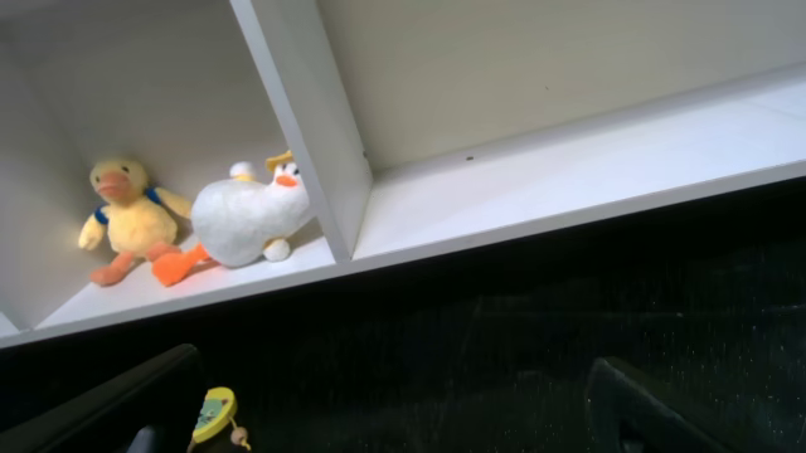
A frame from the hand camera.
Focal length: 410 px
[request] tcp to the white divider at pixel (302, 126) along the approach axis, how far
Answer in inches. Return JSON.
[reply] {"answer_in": 8.1}
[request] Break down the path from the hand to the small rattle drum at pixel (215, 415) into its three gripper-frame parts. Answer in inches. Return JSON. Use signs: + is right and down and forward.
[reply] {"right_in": -5.8, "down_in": 8.1, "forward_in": 5.4}
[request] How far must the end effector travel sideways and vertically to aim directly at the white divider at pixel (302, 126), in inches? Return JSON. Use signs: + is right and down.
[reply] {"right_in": -2.8, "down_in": -0.1}
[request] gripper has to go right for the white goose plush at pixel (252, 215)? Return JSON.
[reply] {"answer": false}
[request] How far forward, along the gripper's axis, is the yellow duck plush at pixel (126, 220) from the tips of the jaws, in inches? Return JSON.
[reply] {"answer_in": 11.8}
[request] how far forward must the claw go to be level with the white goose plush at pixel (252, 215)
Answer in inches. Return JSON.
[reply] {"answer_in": 8.9}
